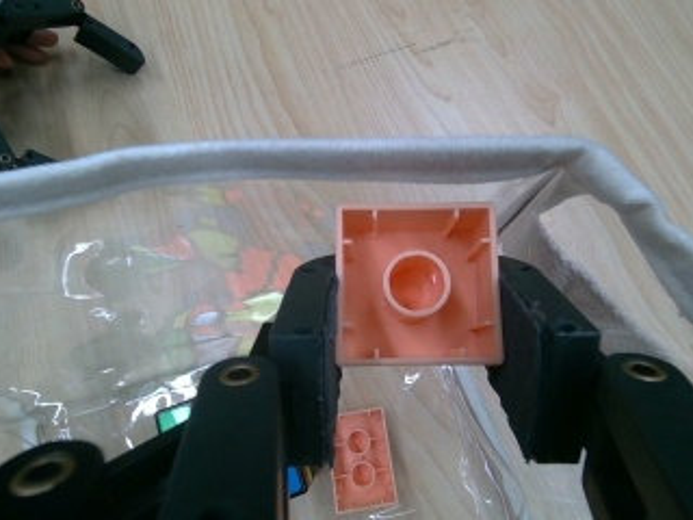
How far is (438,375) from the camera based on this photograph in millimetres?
272

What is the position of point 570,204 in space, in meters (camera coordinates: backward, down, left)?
(-0.307, -0.037, -0.150)

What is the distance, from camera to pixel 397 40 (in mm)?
347

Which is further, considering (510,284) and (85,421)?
(85,421)

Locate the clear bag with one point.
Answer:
(271, 163)

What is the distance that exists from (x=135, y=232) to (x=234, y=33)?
164mm

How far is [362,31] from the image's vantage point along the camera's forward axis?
34.9 centimetres

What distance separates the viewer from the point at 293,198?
0.31 meters

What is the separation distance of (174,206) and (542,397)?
0.28 metres

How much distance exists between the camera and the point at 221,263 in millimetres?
293

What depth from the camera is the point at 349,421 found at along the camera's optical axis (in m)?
0.24

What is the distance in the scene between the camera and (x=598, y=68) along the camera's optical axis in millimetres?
341

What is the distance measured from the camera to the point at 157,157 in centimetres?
9.9

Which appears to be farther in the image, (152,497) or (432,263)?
(432,263)

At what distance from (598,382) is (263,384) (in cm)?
5.1

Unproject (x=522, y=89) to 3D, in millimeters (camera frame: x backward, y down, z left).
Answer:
(-334, -123, -128)

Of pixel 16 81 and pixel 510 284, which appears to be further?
pixel 16 81

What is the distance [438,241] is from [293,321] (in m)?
0.04
